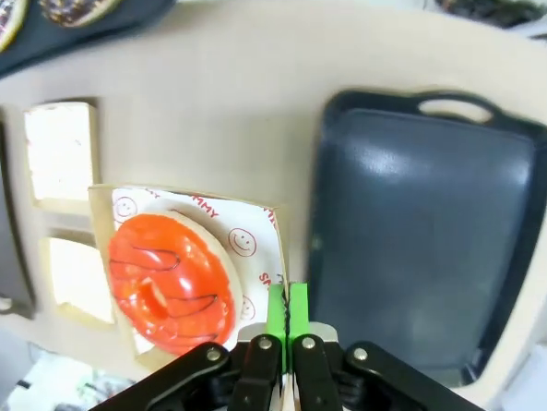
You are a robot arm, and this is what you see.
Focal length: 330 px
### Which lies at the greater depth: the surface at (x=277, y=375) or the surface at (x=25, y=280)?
surface at (x=25, y=280)

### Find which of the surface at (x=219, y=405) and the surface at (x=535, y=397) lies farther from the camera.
surface at (x=535, y=397)

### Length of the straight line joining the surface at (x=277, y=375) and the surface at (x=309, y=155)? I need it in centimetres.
29.0

